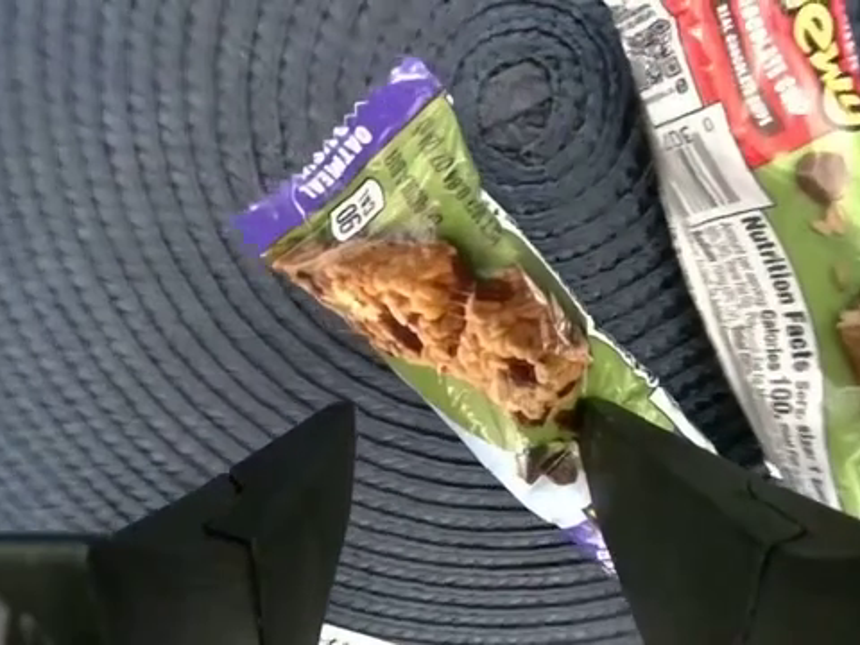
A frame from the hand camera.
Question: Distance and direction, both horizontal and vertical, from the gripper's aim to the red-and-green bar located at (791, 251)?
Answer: 5.0 centimeters to the right and 3.5 centimeters up

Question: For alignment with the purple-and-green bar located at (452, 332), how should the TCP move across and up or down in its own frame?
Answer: 0.5 centimeters to the left and 2.1 centimeters up

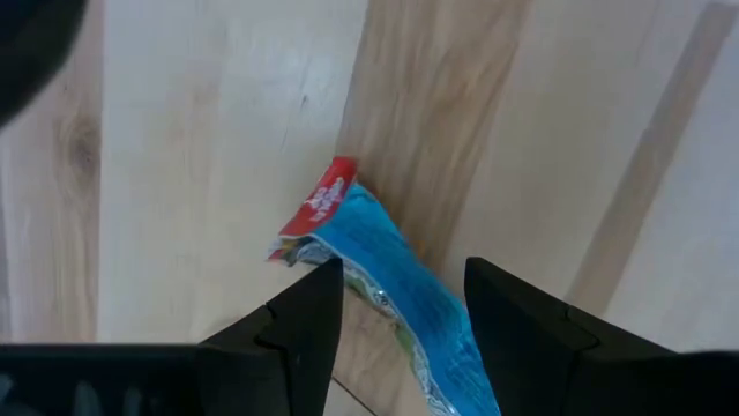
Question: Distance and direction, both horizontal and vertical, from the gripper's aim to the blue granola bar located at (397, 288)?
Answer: 0.2 centimeters to the left and 0.7 centimeters down

